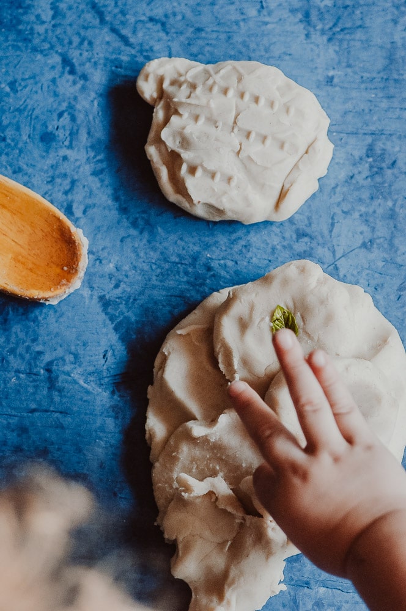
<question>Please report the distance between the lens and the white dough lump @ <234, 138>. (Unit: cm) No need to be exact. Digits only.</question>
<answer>33</answer>
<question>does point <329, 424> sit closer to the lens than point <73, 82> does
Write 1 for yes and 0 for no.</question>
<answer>1</answer>
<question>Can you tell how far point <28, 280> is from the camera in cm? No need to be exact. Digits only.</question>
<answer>33</answer>
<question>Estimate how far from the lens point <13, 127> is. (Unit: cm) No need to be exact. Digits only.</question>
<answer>35</answer>
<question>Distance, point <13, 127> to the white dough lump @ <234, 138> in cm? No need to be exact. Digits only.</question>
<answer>10</answer>
